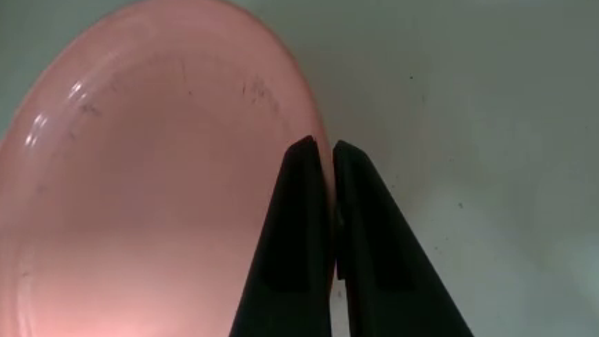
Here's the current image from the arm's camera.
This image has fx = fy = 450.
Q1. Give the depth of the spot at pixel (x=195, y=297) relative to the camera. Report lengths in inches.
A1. 5.8 inches.

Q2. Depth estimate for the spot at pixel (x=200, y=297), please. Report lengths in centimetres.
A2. About 14.8 centimetres.

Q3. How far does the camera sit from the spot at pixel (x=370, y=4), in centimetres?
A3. Somewhere near 20.2 centimetres.

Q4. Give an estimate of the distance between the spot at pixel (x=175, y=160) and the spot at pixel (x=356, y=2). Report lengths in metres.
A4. It comes to 0.114 metres.

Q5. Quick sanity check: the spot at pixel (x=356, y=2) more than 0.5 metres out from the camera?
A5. No.

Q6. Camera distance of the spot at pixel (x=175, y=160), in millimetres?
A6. It's roughly 158 millimetres from the lens.

